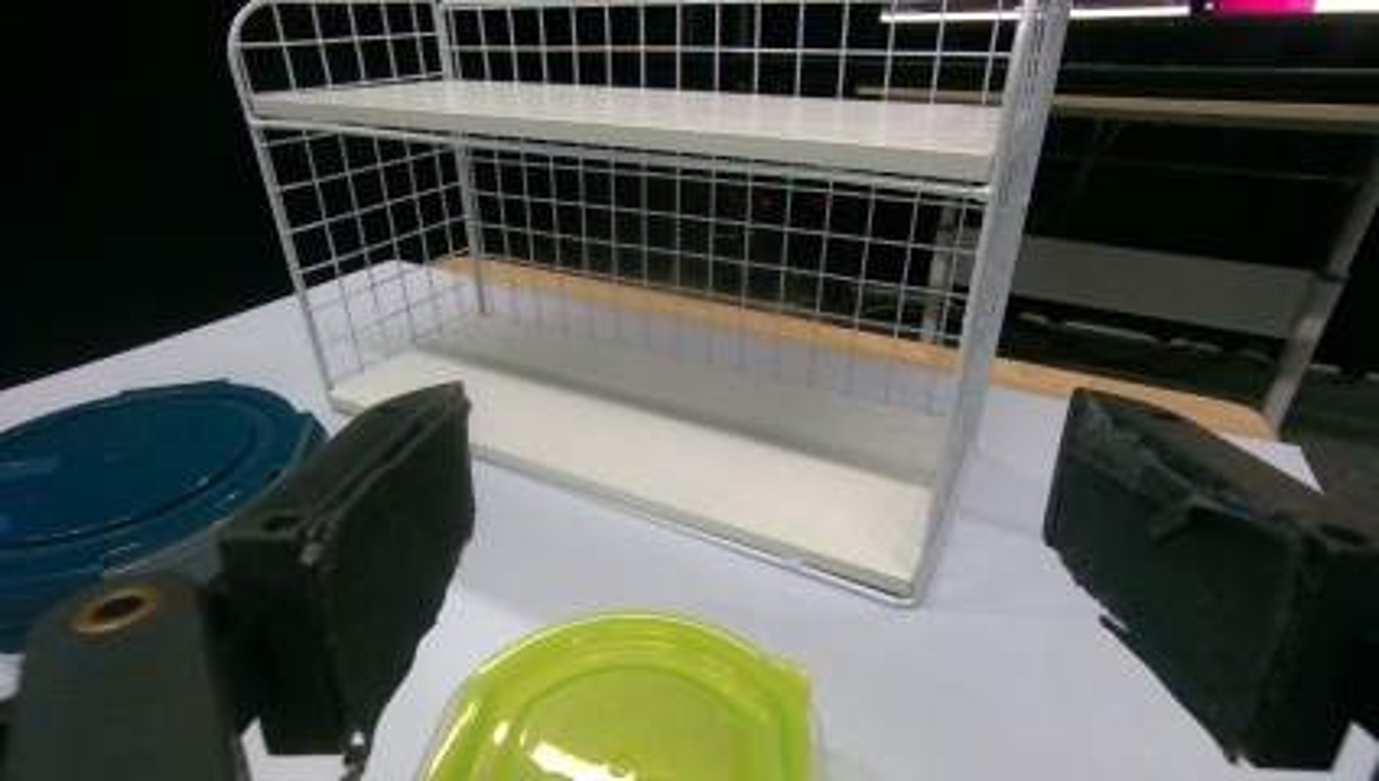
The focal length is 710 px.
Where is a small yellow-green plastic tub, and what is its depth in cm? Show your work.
Location: (629, 701)
Endpoints: (456, 696), (811, 696)
Apparent size = 811 - 456 = 355 px
Physical size ≈ 10.4 cm
Depth = focal length * physical size / apparent size = 710 * 10.4 / 355 = 20.8 cm
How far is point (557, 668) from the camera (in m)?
0.218
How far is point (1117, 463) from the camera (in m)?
0.081
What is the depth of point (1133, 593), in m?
0.079
